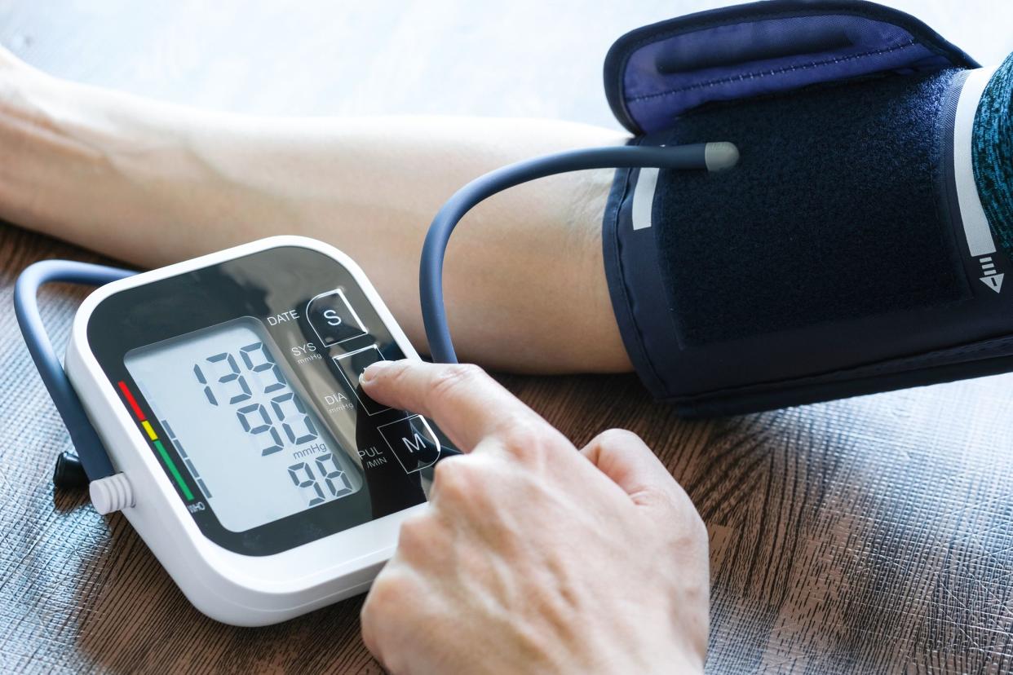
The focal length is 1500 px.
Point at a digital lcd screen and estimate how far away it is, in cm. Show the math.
Pixel: (241, 424)
Edges: (164, 341), (316, 505)
Apparent size = sqrt((316 - 164)^2 + (505 - 341)^2) = 224 px
Actual size: about 7.9 cm
Depth = focal length * actual size / apparent size = 1500 * 7.9 / 224 = 52.9 cm
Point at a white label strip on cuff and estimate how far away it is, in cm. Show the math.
Pixel: (966, 167)
Edges: (967, 76), (974, 256)
Apparent size = sqrt((974 - 967)^2 + (256 - 76)^2) = 180 px
Actual size: about 6.4 cm
Depth = focal length * actual size / apparent size = 1500 * 6.4 / 180 = 53.3 cm
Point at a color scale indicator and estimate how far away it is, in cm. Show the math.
Pixel: (155, 440)
Edges: (120, 381), (192, 500)
Apparent size = sqrt((192 - 120)^2 + (500 - 381)^2) = 139 px
Actual size: about 4.8 cm
Depth = focal length * actual size / apparent size = 1500 * 4.8 / 139 = 51.8 cm
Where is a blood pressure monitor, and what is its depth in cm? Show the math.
Pixel: (254, 425)
Edges: (179, 264), (333, 602)
Apparent size = sqrt((333 - 179)^2 + (602 - 264)^2) = 371 px
Actual size: about 13.1 cm
Depth = focal length * actual size / apparent size = 1500 * 13.1 / 371 = 53.0 cm
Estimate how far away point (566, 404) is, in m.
0.608
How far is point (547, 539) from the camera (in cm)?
45.3
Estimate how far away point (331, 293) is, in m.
0.567
